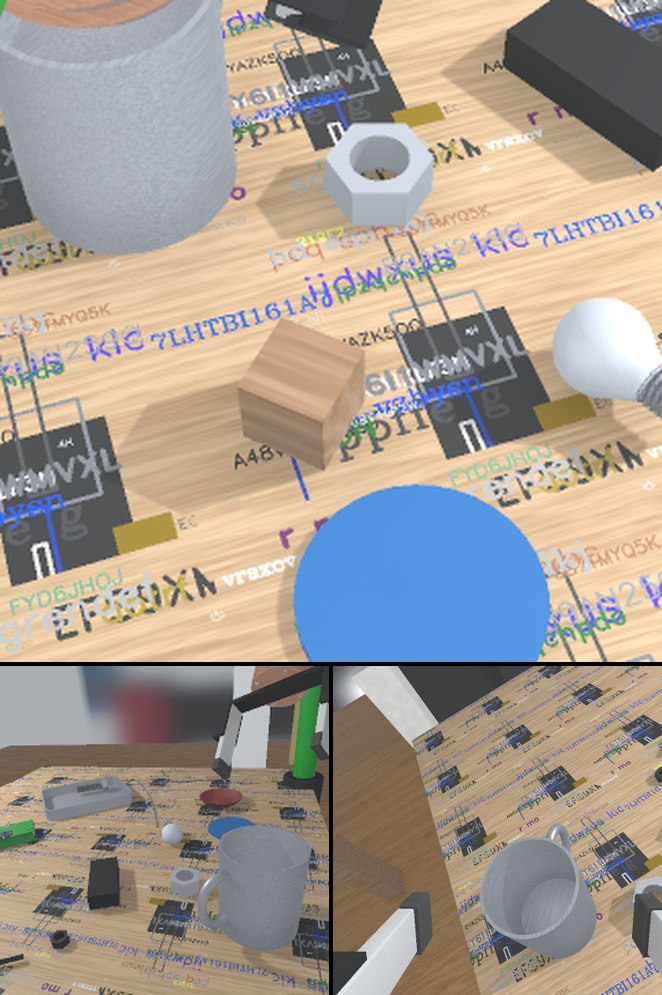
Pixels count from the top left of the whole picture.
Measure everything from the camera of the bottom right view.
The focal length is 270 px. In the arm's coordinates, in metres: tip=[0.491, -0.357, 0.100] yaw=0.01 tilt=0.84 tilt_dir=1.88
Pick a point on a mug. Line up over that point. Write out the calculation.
Mug: at (539, 895)
Spot straight below the gripper: (585, 960)
Error right in the picture ≈ -0.047 m
Error up in the picture ≈ 0.070 m
Picture right, in the arm's axes = (cos(yaw), sin(yaw)) = (cos(0.01), sin(0.01)) = (1.000, 0.010)
Picture up, in the arm's axes = (-sin(yaw), cos(yaw)) = (-0.010, 1.000)
Move = error right * picture right + error up * picture up = -0.047 * (1.000, 0.010) + 0.070 * (-0.010, 1.000) = (-0.048, 0.070) m
Target = tip + move = (0.491, -0.357) + (-0.048, 0.070) = (0.443, -0.287) m
Distance to move = sqrt((-0.048)^2 + 0.070^2) = 0.085 m
Already lined up (within 0.02 m)? 0.085 >= 0.02, so no
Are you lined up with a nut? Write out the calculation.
Nut: at (660, 889)
Spot straight below the gripper: (585, 960)
Error right in the picture ≈ 0.086 m
Error up in the picture ≈ 0.060 m
Picture right, in the arm's axes = (cos(yaw), sin(yaw)) = (cos(0.01), sin(0.01)) = (1.000, 0.010)
Picture up, in the arm's axes = (-sin(yaw), cos(yaw)) = (-0.010, 1.000)
Move = error right * picture right + error up * picture up = 0.086 * (1.000, 0.010) + 0.060 * (-0.010, 1.000) = (0.085, 0.061) m
Target = tip + move = (0.491, -0.357) + (0.085, 0.061) = (0.576, -0.296) m
Distance to move = sqrt(0.085^2 + 0.061^2) = 0.105 m
Lined up (within 0.02 m)? 0.105 >= 0.02, so no
